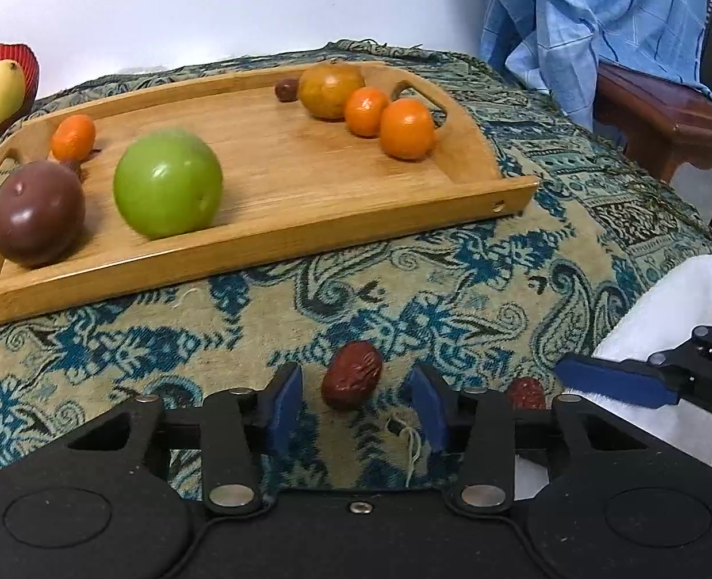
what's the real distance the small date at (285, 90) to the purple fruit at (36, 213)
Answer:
243 mm.
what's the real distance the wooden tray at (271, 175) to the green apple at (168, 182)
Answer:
95 mm.
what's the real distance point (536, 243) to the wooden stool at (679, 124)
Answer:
441 mm.
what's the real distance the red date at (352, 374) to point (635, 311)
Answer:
166 mm.
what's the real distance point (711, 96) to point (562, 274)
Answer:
926 mm.
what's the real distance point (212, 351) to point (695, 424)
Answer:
224 mm.
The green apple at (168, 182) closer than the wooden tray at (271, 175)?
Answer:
Yep.
